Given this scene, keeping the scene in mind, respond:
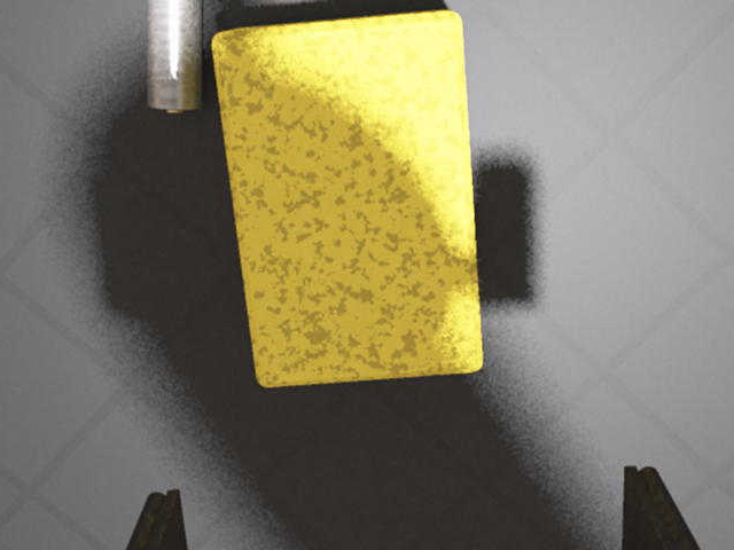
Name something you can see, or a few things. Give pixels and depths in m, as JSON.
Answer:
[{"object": "sponge", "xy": [352, 196], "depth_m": 0.239}, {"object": "battery", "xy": [174, 55], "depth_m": 0.249}]

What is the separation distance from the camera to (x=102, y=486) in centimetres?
30.1

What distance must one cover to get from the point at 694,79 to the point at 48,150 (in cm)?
18.1

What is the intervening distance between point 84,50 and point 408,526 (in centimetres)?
17.3

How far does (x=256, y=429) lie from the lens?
29.4cm

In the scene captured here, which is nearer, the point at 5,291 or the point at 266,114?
the point at 266,114

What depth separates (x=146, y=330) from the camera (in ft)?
0.94

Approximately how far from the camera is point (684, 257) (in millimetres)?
274

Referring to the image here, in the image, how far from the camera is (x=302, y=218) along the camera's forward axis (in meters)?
0.24

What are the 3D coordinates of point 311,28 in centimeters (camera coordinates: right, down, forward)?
(-1.3, -5.9, 22.9)

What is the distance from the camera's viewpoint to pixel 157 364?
0.29 meters

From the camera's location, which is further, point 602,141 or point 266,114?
point 602,141

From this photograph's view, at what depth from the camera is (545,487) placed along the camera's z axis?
29.6cm

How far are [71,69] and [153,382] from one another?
0.311 feet

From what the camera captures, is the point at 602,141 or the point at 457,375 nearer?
the point at 602,141

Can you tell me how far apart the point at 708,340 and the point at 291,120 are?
0.461 feet

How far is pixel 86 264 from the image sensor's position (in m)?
0.28

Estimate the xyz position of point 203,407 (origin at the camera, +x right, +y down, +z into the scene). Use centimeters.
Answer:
(-5.0, 4.1, 29.2)
